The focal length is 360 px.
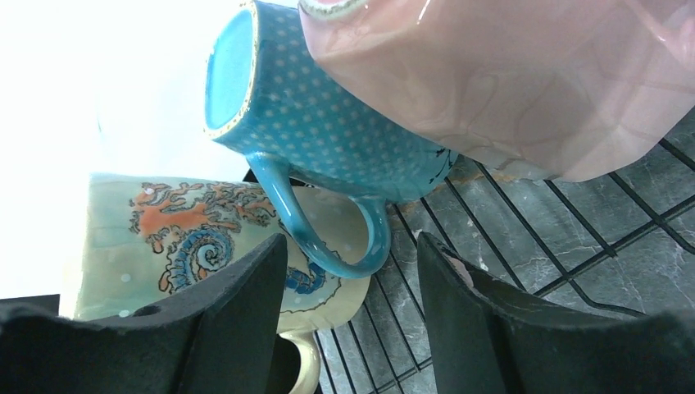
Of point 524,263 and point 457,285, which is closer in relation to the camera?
point 457,285

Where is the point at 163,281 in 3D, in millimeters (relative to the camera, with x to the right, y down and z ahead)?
(-76, 33, 141)

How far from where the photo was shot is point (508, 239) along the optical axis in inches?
7.01

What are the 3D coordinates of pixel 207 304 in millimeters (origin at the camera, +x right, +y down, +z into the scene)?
(-33, 24, 79)

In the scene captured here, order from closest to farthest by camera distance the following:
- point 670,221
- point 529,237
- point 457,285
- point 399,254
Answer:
point 457,285, point 670,221, point 529,237, point 399,254

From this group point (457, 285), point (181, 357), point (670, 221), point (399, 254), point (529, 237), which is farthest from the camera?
point (399, 254)

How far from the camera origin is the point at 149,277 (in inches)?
5.44

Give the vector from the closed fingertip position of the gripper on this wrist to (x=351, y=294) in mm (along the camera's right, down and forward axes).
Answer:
(1, 36, 52)

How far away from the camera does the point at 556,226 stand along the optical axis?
0.533 feet

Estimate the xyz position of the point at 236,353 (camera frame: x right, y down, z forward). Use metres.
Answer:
(-0.029, 0.039, 0.088)

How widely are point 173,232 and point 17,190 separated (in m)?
0.249

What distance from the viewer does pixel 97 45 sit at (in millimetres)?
305

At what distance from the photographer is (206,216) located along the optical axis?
0.158 m

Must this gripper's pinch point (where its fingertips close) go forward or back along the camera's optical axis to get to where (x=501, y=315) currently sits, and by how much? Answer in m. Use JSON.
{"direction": "back", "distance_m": 0.081}

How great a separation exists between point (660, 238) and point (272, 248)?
147 mm

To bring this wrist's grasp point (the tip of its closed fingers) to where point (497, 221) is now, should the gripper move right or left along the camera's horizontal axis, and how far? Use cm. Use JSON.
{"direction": "right", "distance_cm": 7.7}

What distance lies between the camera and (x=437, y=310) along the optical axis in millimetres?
112

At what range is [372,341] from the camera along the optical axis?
0.780 ft

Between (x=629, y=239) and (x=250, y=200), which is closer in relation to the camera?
(x=629, y=239)

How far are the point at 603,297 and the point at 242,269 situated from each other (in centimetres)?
14.4

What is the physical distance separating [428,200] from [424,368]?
0.098 m

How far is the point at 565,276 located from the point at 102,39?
1.273 ft

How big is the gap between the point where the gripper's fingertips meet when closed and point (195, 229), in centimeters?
6.6

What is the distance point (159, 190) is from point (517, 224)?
168mm

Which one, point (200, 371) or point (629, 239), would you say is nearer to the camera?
point (200, 371)

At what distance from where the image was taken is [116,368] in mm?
49

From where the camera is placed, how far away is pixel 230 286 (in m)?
0.090
